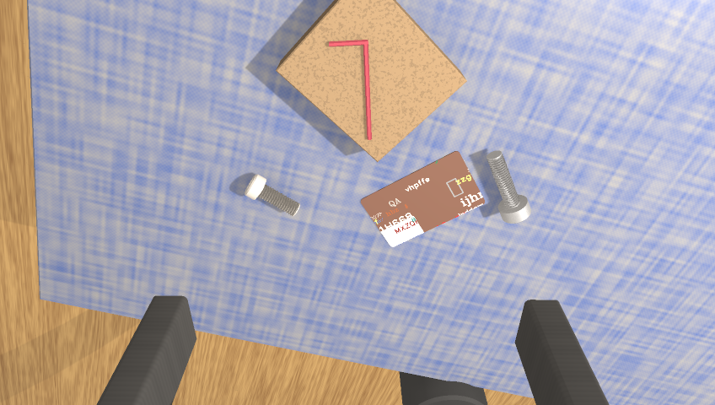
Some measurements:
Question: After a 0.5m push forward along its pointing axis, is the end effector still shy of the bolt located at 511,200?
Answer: No.

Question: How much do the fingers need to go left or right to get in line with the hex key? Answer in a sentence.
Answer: Centering the tool tip on the hex key calls for a sideways translation of 0.004m to the right.

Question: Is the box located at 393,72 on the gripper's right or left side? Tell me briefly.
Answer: The box lies to the gripper's right.

